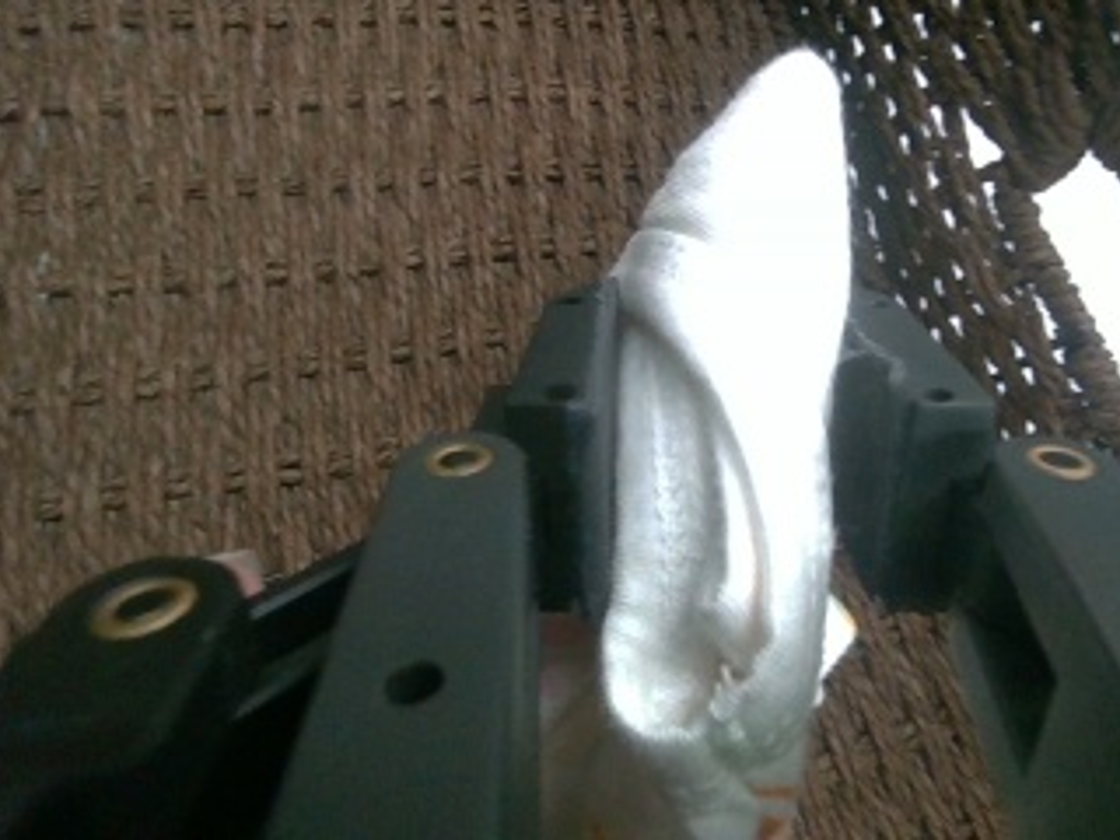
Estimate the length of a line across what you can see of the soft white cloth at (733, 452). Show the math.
Real size ≈ 2.5 cm
Edges: (620, 434), (827, 468)
Apparent size = √((827 - 620)² + (468 - 434)²) = 210 px
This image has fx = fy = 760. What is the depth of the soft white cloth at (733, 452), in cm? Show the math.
Depth = focal length × real size / apparent size = 760 × 2.5 / 210 = 9.0 cm
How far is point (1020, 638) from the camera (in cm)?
7.8
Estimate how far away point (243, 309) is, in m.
0.18
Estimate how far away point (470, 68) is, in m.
0.23
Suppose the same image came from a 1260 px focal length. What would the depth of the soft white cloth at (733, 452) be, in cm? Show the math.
Depth = focal length × real size / apparent size = 1260 × 2.5 / 210 = 15.0 cm
